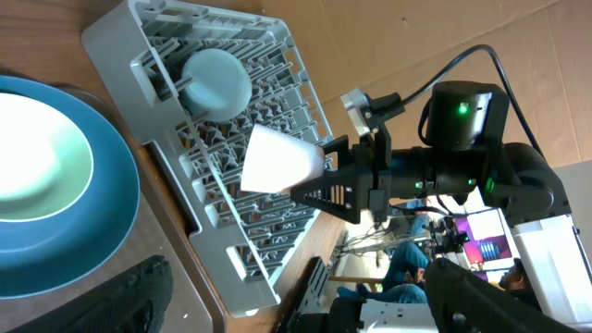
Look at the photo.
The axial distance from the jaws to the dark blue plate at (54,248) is 7 in.
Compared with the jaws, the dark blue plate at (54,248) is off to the left.
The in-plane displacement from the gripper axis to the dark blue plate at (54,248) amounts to 10 in left and 5 in down.
